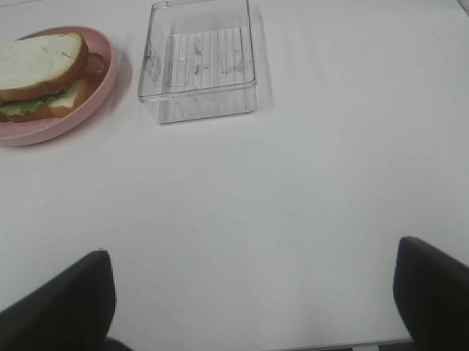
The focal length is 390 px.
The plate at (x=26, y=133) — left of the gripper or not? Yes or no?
yes

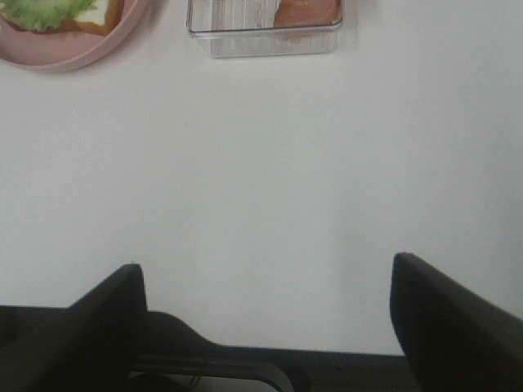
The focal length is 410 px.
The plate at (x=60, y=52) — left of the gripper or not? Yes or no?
yes

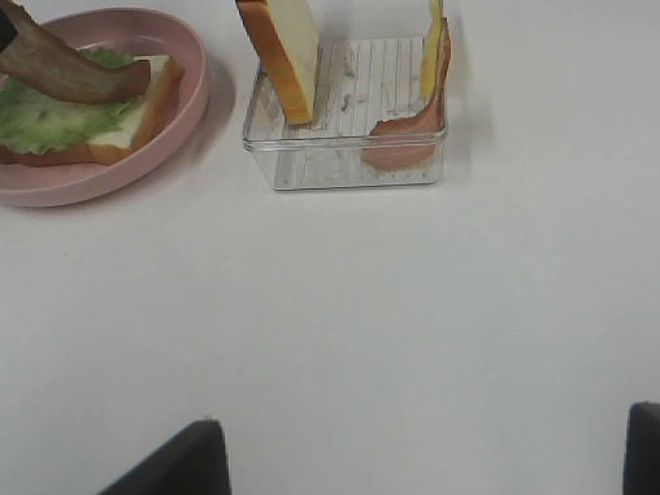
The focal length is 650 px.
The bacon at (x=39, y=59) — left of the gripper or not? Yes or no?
yes

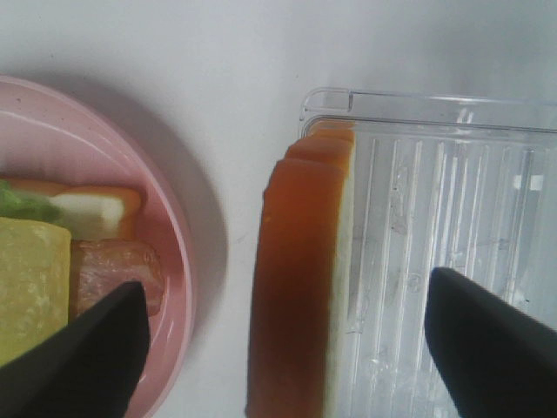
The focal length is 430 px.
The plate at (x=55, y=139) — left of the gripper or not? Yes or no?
yes

